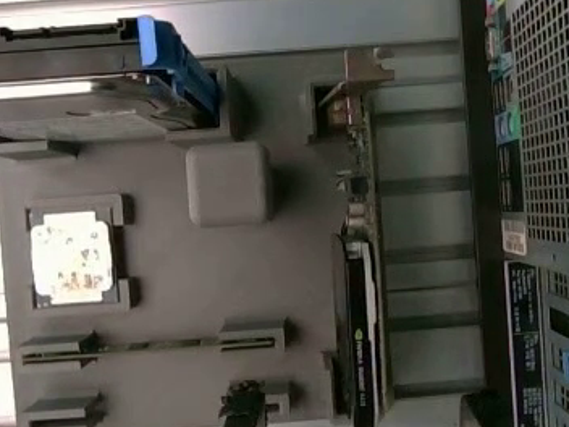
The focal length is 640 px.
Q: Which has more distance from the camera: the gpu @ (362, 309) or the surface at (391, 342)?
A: The surface at (391, 342).
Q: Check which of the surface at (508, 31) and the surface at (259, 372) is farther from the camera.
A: The surface at (259, 372).
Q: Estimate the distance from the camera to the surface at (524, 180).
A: 304 mm.
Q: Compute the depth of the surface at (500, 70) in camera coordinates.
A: 325 mm.
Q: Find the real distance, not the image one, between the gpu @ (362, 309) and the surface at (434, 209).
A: 103 mm.
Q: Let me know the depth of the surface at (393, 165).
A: 364 mm.
